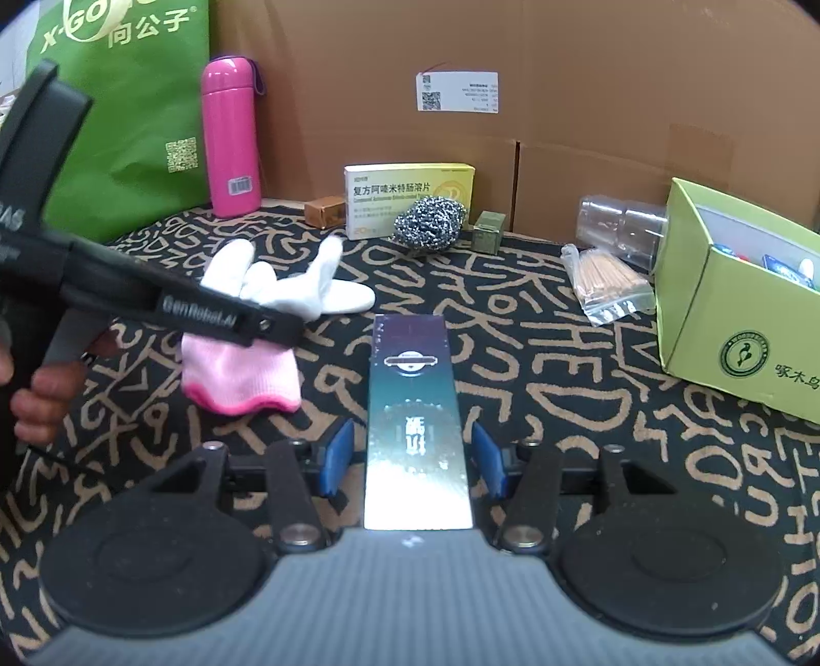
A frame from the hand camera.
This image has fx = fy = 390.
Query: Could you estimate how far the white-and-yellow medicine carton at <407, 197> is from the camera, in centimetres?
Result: 33.0 centimetres
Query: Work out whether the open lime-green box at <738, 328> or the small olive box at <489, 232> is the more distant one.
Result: The small olive box
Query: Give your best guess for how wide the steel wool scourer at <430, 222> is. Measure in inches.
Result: 2.1 inches
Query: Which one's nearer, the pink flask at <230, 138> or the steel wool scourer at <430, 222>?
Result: The steel wool scourer
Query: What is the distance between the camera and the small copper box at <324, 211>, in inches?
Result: 13.8 inches
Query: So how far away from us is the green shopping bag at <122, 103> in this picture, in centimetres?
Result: 30.7 centimetres
